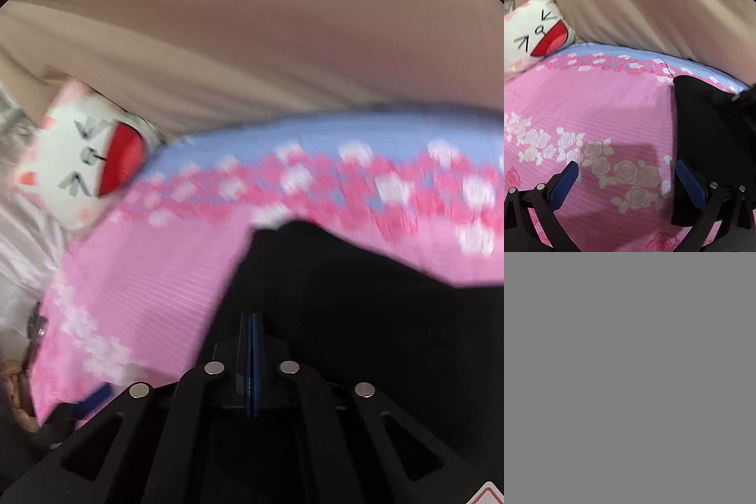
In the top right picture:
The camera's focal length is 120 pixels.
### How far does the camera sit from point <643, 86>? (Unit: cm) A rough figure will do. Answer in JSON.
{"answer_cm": 22}

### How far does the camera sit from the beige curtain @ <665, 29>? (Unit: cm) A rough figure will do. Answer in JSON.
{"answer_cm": 27}

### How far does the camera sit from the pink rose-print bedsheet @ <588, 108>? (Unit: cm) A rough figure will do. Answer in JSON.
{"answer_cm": 17}

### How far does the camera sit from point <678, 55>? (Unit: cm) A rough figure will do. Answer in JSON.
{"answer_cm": 35}

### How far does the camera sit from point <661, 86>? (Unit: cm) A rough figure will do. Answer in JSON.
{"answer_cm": 23}

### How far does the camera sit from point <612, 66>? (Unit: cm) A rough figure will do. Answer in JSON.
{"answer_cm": 28}

